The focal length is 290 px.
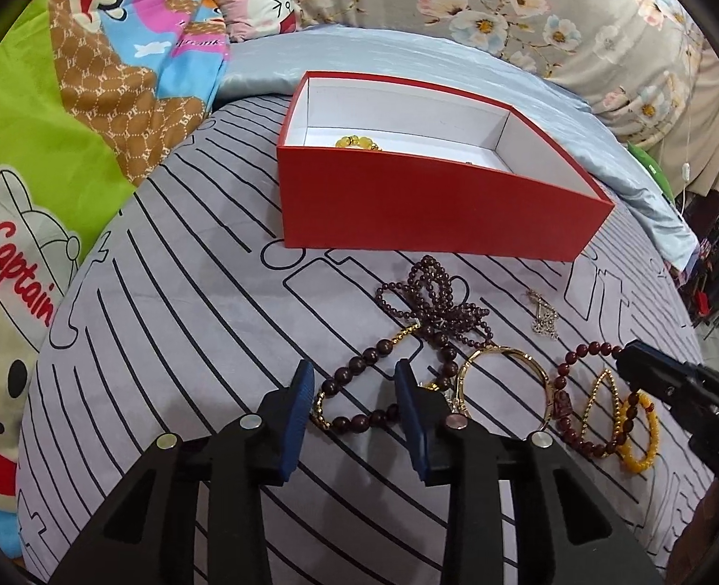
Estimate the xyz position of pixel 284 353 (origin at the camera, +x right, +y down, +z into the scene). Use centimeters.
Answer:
(-3.4, 2.8, 12.8)

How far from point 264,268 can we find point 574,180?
248 millimetres

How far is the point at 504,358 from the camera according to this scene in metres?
0.142

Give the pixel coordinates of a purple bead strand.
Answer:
[428,292]

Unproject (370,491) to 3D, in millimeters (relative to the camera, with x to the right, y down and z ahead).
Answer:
(5, 83, 100)

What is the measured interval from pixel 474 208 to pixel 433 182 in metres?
0.031

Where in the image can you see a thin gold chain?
(603,410)

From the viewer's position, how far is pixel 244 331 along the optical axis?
13.1 cm

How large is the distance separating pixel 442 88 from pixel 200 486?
14.15 inches

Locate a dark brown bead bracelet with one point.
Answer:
(358, 391)

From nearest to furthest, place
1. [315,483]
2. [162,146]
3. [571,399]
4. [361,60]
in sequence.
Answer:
[315,483] → [571,399] → [162,146] → [361,60]

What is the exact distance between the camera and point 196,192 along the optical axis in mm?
184

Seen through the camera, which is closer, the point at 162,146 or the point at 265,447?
the point at 265,447

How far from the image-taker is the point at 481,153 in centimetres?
28.2

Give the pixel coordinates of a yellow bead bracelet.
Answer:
[640, 433]

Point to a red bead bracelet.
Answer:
(574, 400)

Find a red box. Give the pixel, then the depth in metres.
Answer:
(428,202), 0.142 metres

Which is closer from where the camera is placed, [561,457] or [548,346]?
[561,457]

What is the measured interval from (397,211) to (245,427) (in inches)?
4.80

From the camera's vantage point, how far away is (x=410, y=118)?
0.263 metres

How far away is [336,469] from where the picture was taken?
0.339 feet

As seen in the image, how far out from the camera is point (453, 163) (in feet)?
0.399

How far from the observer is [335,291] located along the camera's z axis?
151 millimetres
